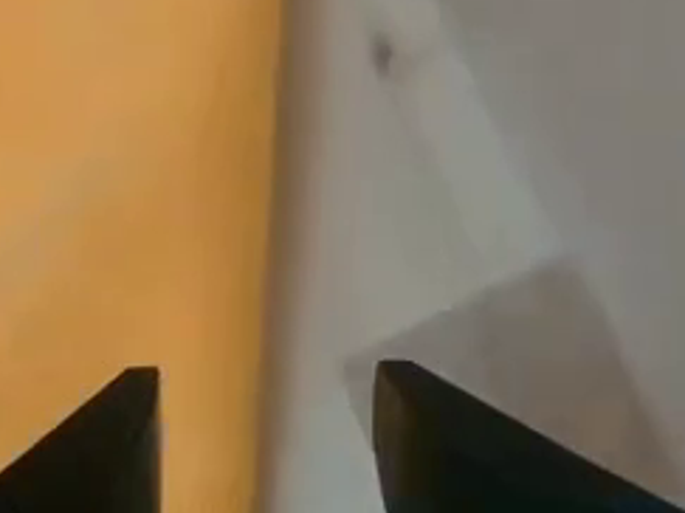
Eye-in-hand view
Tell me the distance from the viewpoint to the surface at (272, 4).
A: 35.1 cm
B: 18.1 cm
B: 18.1 cm
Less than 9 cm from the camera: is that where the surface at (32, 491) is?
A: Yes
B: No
A: Yes
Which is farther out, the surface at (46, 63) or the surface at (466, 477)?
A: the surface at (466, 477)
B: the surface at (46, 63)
B: the surface at (46, 63)
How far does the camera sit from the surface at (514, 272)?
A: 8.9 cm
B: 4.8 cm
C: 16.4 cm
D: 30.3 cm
C: 16.4 cm
